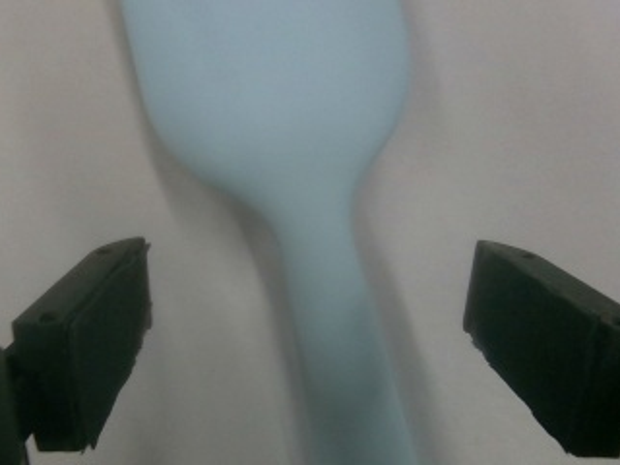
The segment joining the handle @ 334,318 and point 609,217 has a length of 11.1 cm.
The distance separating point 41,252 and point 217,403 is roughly 7.9 cm.
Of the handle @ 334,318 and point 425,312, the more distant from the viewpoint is point 425,312.
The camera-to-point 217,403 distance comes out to 13.9 cm.
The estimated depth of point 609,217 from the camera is 15.2 cm.
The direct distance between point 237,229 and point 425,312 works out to 6.9 cm.
